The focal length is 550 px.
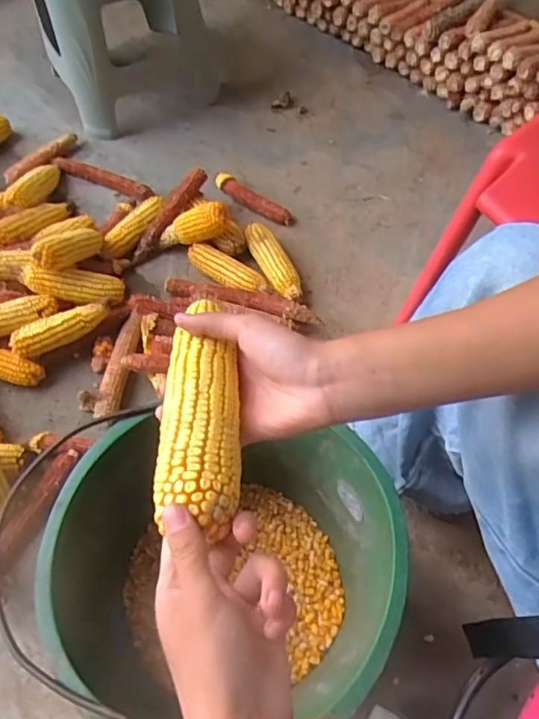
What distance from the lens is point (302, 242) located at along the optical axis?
3.202 ft

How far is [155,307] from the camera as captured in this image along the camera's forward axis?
0.823m

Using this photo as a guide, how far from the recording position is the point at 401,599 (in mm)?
450

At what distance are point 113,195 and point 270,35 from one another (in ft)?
1.911

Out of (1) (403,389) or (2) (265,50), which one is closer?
(1) (403,389)

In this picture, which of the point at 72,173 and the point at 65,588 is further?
the point at 72,173

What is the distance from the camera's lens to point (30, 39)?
4.027ft

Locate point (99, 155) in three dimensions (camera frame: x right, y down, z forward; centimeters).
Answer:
(-32.5, -38.9, 105.7)

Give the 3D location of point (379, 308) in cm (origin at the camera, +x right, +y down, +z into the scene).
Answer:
(18.2, -8.5, 91.4)

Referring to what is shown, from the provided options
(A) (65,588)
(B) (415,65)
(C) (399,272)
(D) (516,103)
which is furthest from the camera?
(B) (415,65)

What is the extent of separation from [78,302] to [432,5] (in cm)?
95.8

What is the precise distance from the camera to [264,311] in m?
0.855

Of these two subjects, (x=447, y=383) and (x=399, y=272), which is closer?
(x=447, y=383)

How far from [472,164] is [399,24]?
1.090 ft

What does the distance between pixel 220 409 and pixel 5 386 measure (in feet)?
1.967

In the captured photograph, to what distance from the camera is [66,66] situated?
100.3 centimetres

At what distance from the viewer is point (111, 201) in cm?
102.2

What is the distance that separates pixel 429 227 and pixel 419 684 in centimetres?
70.3

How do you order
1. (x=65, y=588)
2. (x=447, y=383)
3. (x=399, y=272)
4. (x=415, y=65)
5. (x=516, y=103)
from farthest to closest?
(x=415, y=65) > (x=516, y=103) > (x=399, y=272) > (x=65, y=588) > (x=447, y=383)

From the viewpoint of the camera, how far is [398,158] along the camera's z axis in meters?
1.063

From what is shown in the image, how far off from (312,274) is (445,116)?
1.619ft

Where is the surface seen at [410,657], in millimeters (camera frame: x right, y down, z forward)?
(168, 353, 655)

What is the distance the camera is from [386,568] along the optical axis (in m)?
0.492
